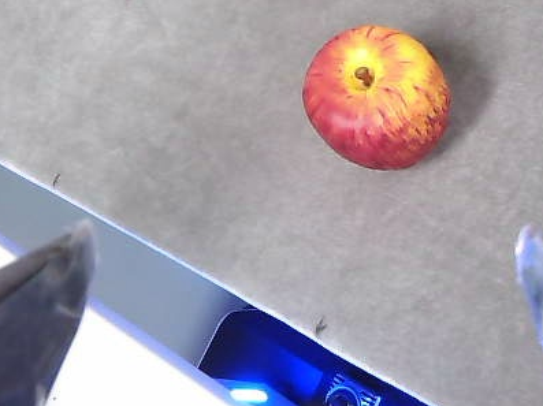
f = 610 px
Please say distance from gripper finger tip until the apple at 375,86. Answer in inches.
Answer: 6.8
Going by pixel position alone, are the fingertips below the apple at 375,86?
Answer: yes
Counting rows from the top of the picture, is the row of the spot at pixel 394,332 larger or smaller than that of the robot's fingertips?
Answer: larger
